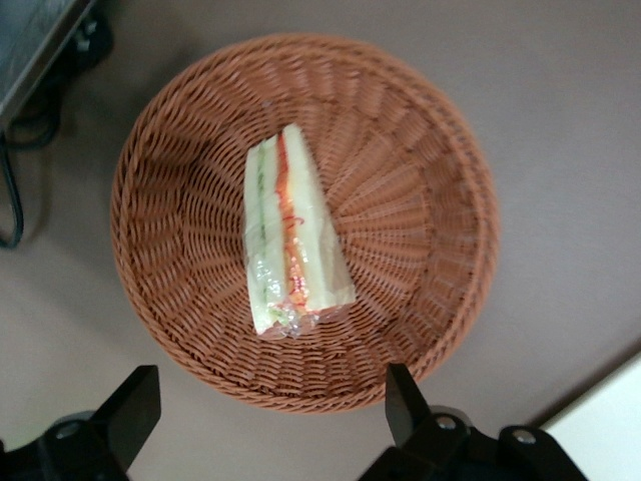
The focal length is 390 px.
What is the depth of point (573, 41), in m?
0.291
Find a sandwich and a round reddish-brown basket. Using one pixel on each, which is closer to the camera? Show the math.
Sandwich: at (290, 235), depth ~ 24.1 cm
Round reddish-brown basket: at (432, 151), depth ~ 28.6 cm
Depths: 24.1 < 28.6
Closer to the camera: sandwich
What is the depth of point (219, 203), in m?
0.330
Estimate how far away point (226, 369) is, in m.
0.338
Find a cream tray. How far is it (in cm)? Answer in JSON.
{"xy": [611, 426], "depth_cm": 36.9}
